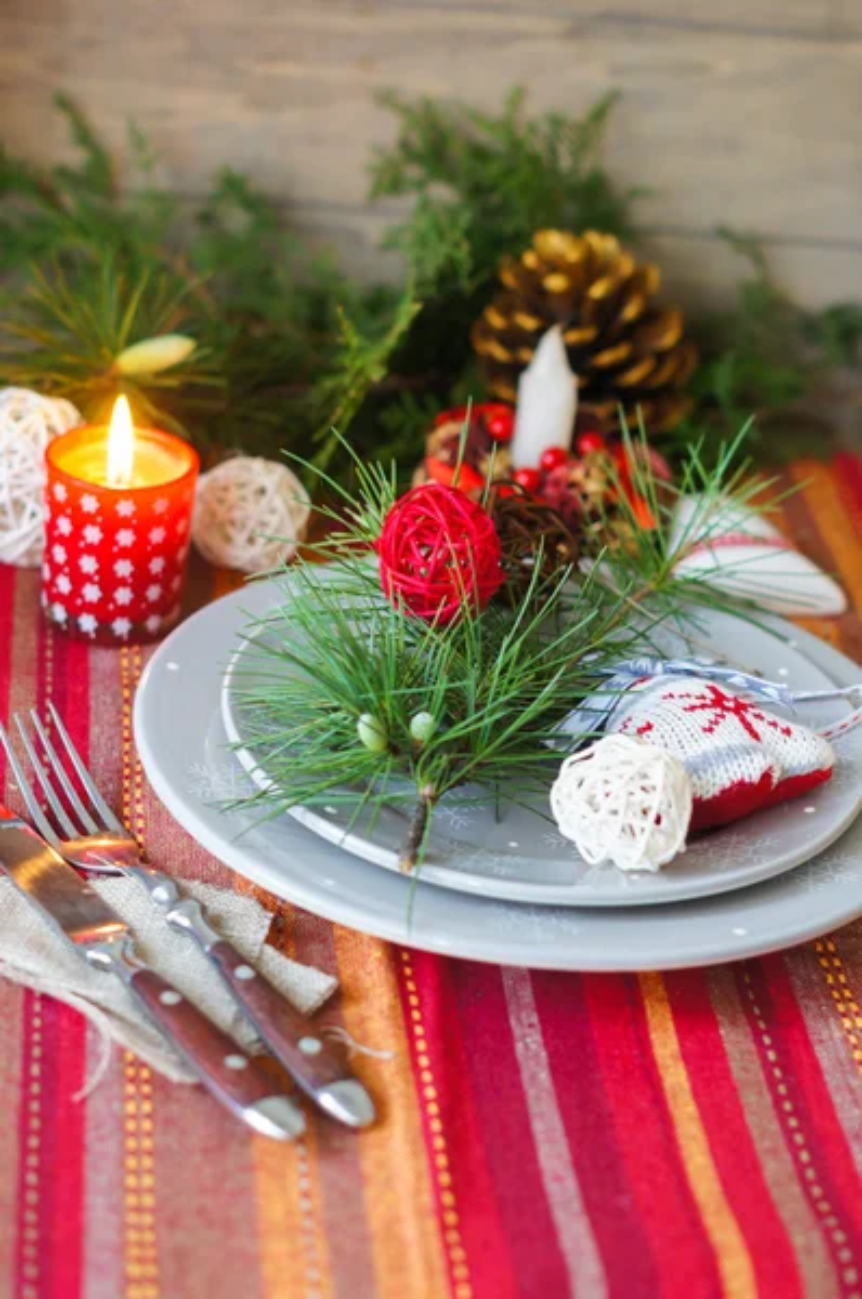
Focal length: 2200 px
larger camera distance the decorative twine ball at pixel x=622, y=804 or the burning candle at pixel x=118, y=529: The burning candle.
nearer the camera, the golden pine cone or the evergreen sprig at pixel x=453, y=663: The evergreen sprig.
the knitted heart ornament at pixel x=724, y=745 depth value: 27.7 inches.
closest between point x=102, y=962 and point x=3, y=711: Point x=102, y=962.
